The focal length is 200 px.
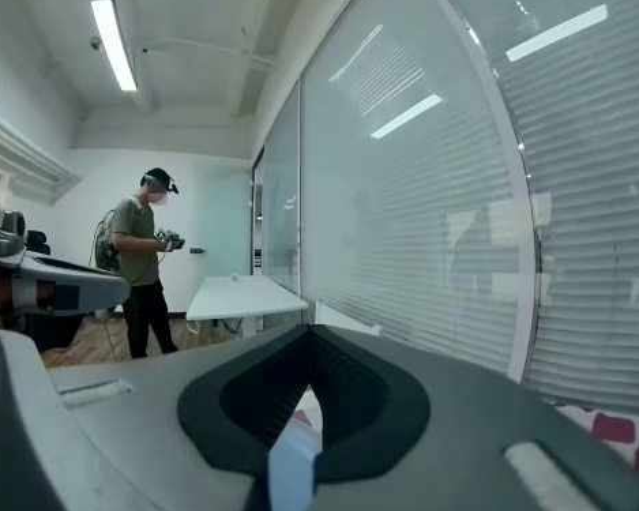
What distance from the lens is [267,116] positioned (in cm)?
201.4

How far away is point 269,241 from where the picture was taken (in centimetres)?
190.0

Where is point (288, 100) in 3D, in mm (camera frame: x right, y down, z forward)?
(-264, -1300, 1434)

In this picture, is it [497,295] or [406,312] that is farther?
[406,312]

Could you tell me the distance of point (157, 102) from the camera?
2.112 m

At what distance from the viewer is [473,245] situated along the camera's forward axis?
15.58 inches

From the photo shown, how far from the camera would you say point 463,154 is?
384mm

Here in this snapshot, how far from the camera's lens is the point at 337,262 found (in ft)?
2.921

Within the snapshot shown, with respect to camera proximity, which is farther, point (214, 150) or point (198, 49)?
point (214, 150)

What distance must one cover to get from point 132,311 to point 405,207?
72.18 inches

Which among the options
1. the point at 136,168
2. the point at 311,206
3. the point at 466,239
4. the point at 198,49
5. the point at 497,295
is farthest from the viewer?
the point at 136,168

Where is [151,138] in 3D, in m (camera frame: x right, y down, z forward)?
(-2.417, -1.606, 2.155)

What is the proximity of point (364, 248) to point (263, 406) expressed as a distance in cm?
68.6

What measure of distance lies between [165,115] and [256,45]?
174.0 cm

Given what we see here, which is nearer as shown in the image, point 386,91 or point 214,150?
point 386,91

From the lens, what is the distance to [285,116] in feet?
4.853

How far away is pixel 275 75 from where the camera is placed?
175.5 centimetres

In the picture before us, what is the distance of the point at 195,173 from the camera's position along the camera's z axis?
251.8 centimetres

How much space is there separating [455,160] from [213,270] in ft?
9.709

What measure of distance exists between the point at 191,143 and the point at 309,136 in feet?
8.065

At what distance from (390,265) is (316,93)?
42.14 inches

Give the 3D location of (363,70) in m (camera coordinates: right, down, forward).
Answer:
(0.184, -0.743, 0.631)

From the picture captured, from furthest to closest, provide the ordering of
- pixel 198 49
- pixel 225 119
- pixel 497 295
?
pixel 225 119 → pixel 198 49 → pixel 497 295
